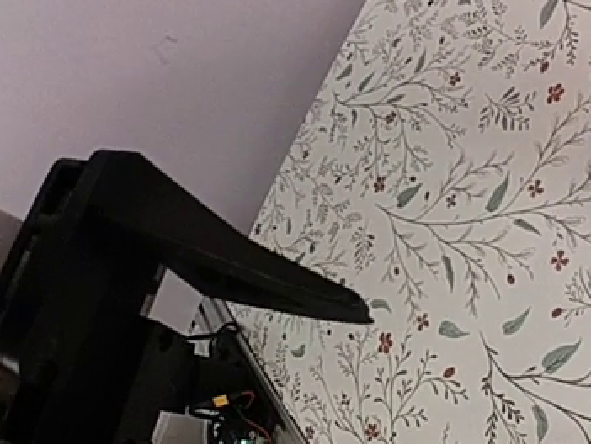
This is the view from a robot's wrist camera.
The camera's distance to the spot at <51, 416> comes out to 15.8cm.
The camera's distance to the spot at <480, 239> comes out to 42.4cm.
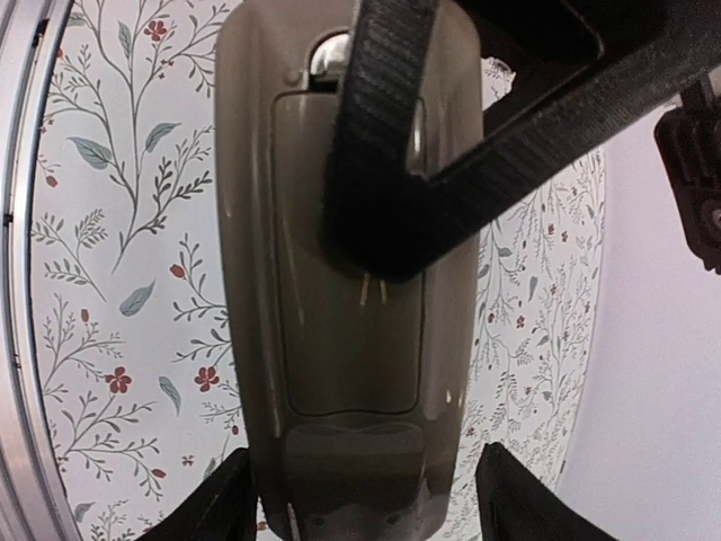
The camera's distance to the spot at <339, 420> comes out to 6.8cm.
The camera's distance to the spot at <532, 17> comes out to 7.0cm.
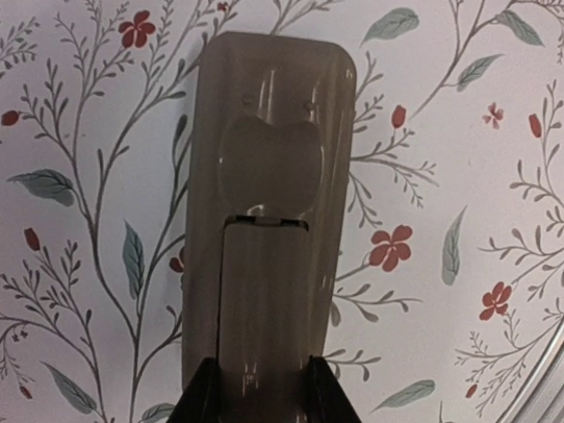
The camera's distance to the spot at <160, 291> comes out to 12.4cm.
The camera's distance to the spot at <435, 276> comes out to 13.3cm.
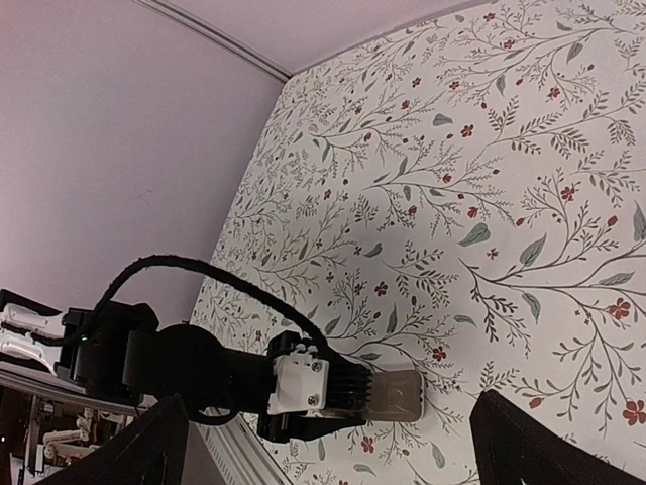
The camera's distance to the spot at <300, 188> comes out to 58.9cm.
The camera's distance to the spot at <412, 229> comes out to 36.7cm.
